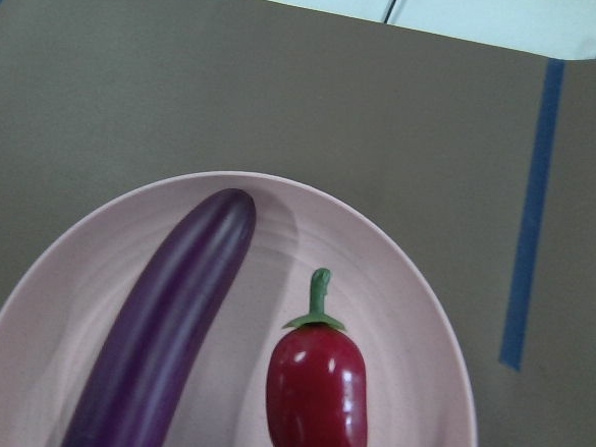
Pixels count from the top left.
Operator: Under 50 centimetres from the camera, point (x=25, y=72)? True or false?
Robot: true
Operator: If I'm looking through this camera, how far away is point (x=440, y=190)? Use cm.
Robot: approximately 27.0 centimetres
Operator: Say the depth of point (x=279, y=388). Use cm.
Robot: approximately 14.1 centimetres
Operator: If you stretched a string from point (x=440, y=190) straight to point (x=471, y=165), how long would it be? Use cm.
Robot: approximately 2.4 centimetres
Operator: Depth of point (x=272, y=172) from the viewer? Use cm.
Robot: approximately 28.3 centimetres
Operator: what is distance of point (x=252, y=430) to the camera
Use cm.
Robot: approximately 22.5 centimetres
